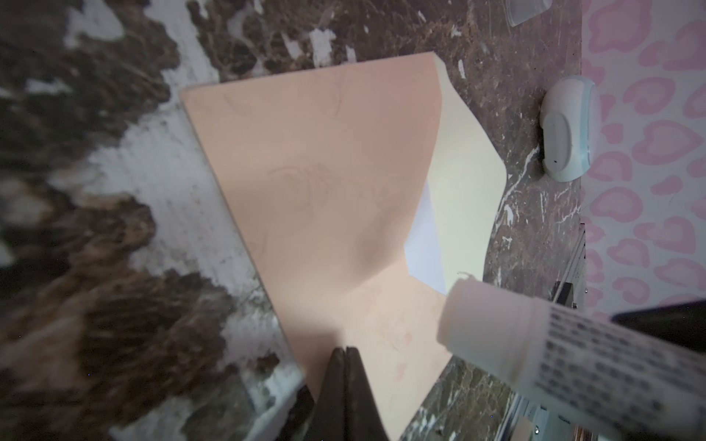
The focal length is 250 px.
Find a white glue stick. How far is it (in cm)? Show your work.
Location: (621, 382)
Edge pixels: (560, 414), (593, 320)
Size in pixels = sqrt((593 - 560)**2 + (414 - 320)**2) = 100 px
True size ~ 2.2 cm
Depth = focal length * true size / size in pixels = 250 * 2.2 / 100 = 5.5 cm
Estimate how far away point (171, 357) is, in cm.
6.3
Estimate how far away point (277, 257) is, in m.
0.079
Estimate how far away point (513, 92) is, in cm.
21.5
